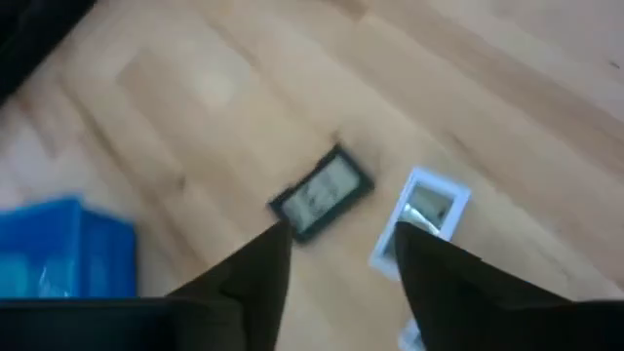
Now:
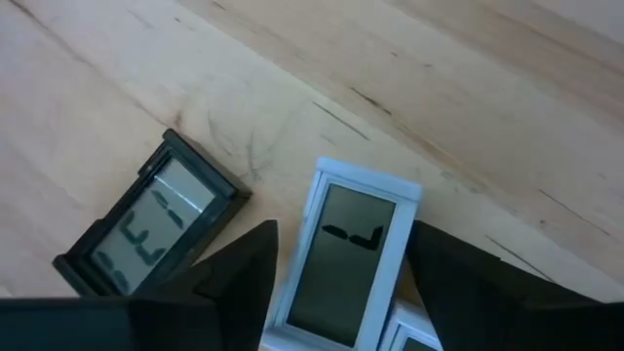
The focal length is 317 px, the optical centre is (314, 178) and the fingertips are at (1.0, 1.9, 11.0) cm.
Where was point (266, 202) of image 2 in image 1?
[382, 189]
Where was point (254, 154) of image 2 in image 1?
[381, 161]
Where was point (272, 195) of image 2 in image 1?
[386, 186]
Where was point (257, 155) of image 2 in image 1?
[382, 161]
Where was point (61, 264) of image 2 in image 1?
[268, 207]
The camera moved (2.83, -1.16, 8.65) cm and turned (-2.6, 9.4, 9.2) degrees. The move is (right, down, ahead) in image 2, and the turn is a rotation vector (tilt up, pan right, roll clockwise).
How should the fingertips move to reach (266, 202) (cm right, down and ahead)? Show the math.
Same point in image 1: (382, 189)
Lens distortion: small
With the camera's turn undone = (382, 189) rotated by (2.6, -9.4, -9.2) degrees = (329, 168)
Disparity in x = 329 − 266 = 63 px
Pixels from centre = 329 − 314 = 15 px
Depth = (focal length × move right − pixels from centre × move ahead) / disparity = (317 × 2.83 − 15 × 8.65) / 63 = (897.11 − 129.75) / 63 = 767.36 / 63 = 12.2 cm
Right of the camera = (x − centre x) × depth / focal length = (266 − 314) × 12.2 / 317 = -1.8 cm
Down from the camera = (y − centre y) × depth / focal length = (202 − 178) × 12.2 / 317 = 0.9 cm
From the fingertips = (right, down, depth) − fingertips = (-1.8, 0.9, 12.2) − (1.0, 1.9, 11.0) = (-2.8, -1.0, 1.2) cm
Is that point where the fingertips would close? maybe
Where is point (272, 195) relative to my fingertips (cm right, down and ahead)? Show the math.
Same point in image 1: (386, 186)
Lens distortion: small
With the camera's turn undone = (386, 186) rotated by (2.6, -9.4, -9.2) degrees = (332, 164)
Disparity in x = 332 − 272 = 60 px
Pixels from centre = 332 − 314 = 18 px
Depth = (focal length × move right − pixels from centre × move ahead) / disparity = (317 × 2.83 − 18 × 8.65) / 60 = (897.11 − 155.7) / 60 = 741.41 / 60 = 12.4 cm
Right of the camera = (x − centre x) × depth / focal length = (272 − 314) × 12.4 / 317 = -1.6 cm
Down from the camera = (y − centre y) × depth / focal length = (195 − 178) × 12.4 / 317 = 0.7 cm
From the fingertips = (right, down, depth) − fingertips = (-1.6, 0.7, 12.4) − (1.0, 1.9, 11.0) = (-2.6, -1.2, 1.4) cm
Is that point where the fingertips would close? no
